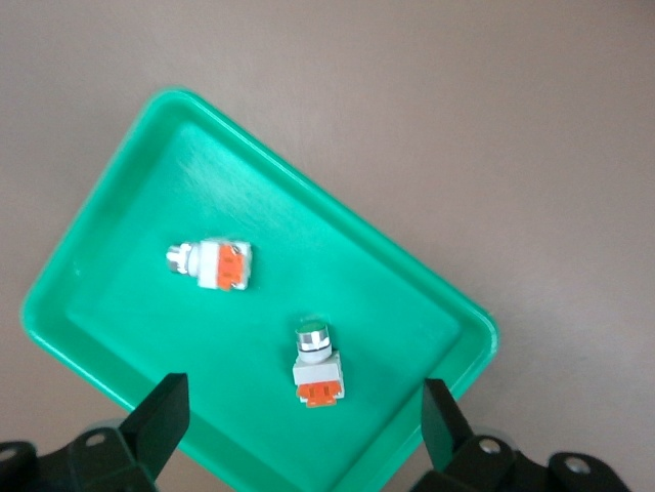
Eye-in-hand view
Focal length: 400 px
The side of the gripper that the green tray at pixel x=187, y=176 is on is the left.
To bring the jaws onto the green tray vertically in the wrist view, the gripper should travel 10.9 centimetres up.
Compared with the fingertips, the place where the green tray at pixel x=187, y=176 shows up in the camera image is higher.
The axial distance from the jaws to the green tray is 18.0 centimetres.
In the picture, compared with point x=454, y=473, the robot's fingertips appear higher.
